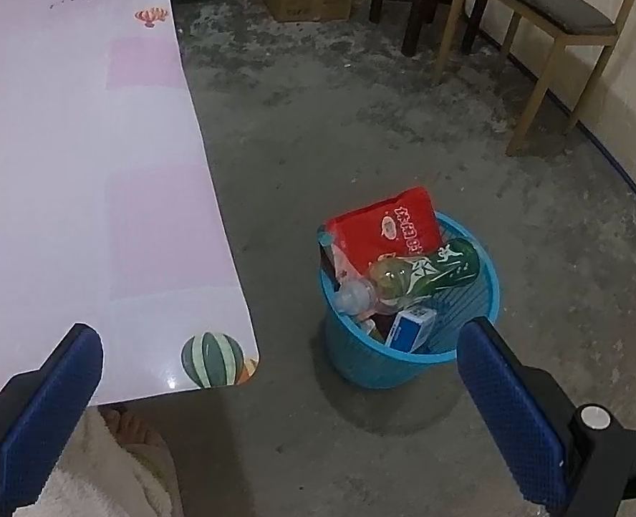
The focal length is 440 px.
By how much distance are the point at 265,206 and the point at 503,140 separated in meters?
0.724

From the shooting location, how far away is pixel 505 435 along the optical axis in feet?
0.283

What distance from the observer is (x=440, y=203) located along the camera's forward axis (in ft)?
3.158

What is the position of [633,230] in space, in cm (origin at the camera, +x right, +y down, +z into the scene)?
(89.9, -4.6, 101.8)

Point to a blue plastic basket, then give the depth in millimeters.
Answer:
(357, 362), 612 millimeters

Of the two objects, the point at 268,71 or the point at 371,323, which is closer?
the point at 371,323

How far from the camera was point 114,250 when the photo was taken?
0.234m

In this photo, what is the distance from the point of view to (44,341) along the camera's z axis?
194mm

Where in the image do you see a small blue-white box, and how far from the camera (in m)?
(410, 330), 0.527 m

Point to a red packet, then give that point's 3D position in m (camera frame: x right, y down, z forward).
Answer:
[389, 230], at (0.099, -0.038, 0.608)

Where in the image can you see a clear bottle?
[357, 294]

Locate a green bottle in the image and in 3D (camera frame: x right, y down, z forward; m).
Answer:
[432,269], at (0.148, 0.016, 0.562)

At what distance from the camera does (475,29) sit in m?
1.363

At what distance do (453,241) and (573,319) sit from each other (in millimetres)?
449

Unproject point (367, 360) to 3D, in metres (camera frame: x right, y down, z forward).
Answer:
(0.067, 0.137, 0.579)

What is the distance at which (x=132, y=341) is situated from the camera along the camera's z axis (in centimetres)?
20.5

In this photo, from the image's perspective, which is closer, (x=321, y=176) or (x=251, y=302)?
(x=251, y=302)

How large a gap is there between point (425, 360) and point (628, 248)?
839 millimetres

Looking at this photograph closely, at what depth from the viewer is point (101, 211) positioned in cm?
24.8

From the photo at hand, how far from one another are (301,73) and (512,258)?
0.778m

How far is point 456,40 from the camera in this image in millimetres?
1494

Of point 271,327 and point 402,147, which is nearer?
point 271,327
